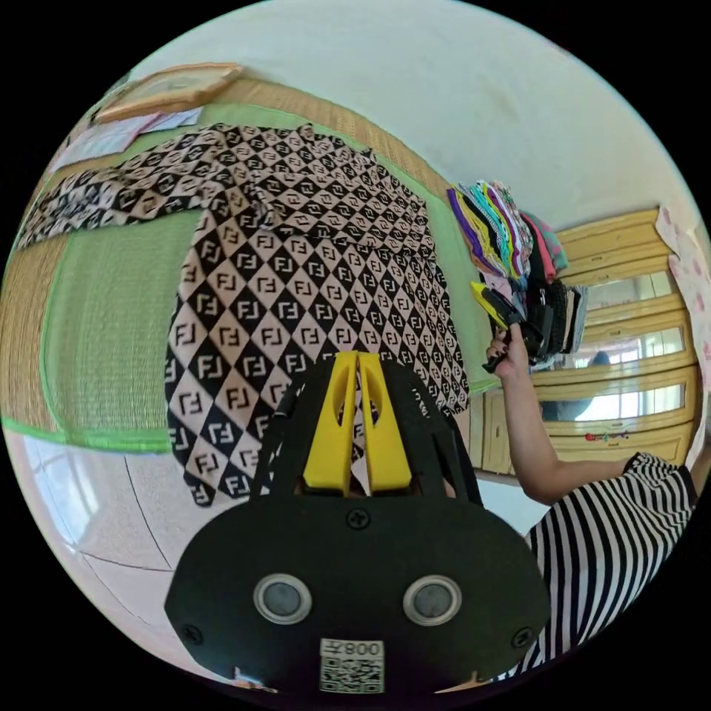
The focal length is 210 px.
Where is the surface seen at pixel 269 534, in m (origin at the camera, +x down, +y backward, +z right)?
(0.046, -0.041, -0.024)

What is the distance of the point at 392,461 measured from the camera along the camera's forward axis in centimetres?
6.8

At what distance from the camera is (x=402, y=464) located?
0.219ft

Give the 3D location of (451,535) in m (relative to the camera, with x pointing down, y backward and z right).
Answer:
(0.047, -0.041, 0.025)

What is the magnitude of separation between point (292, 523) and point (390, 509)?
2.7 cm

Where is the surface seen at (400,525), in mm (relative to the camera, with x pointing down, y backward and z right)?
(44, -45, 11)

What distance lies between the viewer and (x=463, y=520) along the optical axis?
44mm

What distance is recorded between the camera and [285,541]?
41 mm

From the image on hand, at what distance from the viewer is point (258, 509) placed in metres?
0.047

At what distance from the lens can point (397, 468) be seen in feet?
0.215

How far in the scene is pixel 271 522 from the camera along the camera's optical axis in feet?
0.146

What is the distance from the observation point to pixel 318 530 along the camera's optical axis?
44 millimetres

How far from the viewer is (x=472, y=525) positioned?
0.042 meters

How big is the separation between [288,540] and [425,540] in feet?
0.118
